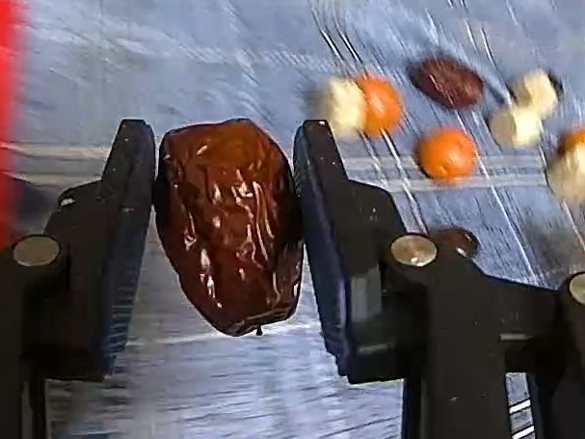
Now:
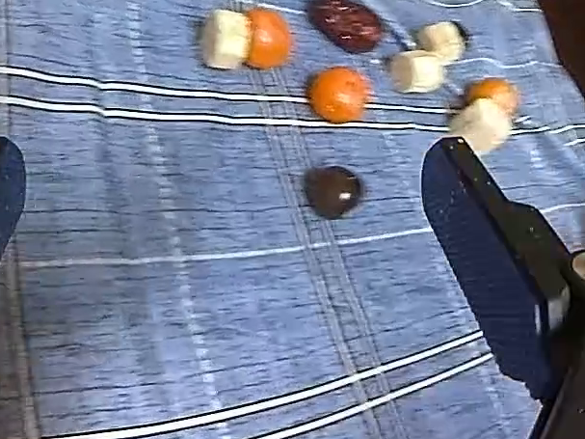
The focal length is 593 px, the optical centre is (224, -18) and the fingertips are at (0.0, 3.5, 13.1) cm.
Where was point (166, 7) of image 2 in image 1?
[280, 81]
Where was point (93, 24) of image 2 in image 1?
[212, 102]
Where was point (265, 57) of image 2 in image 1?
[379, 125]
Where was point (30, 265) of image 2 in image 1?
[173, 341]
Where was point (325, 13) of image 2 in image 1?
[428, 75]
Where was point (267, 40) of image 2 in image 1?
[380, 107]
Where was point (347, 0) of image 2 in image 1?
[447, 60]
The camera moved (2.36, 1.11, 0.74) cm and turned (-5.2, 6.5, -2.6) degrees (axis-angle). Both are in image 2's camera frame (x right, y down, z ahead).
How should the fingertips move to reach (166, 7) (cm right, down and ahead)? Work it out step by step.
Match in image 1: (280, 81)
Lens distortion: small
With the camera's turn undone = (280, 81) rotated by (5.2, -6.5, 2.6) degrees = (209, 27)
Disparity in x = 209 - 166 = 43 px
Pixels from centre = 209 - 224 = -15 px
Depth = (focal length * move right - pixels from centre * move ahead) / disparity = (593 * 2.36 - (-15) * 0.74) / 43 = (1399.48 - (-11.1)) / 43 = 1410.58 / 43 = 32.8 cm
Right of the camera = (x - centre x) * depth / focal length = (166 - 224) * 32.8 / 593 = -3.2 cm
Down from the camera = (y - centre y) * depth / focal length = (7 - (-18)) * 32.8 / 593 = 1.4 cm
Offset = (right, down, depth) - fingertips = (-3.2, 1.4, 32.8) - (0.0, 3.5, 13.1) = (-3.2, -2.1, 19.7) cm
Between the fingers? no
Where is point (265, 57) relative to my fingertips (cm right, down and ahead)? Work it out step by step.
Match in image 1: (379, 125)
Lens distortion: too large to triangulate
Estimated depth: about 31.9 cm
Right of the camera = (x - centre x) * depth / focal length = (265 - 224) * 31.9 / 593 = 2.2 cm
Down from the camera = (y - centre y) * depth / focal length = (57 - (-18)) * 31.9 / 593 = 4.0 cm
Offset = (right, down, depth) - fingertips = (2.2, 4.0, 31.9) - (0.0, 3.5, 13.1) = (2.2, 0.5, 18.8) cm
Between the fingers? no
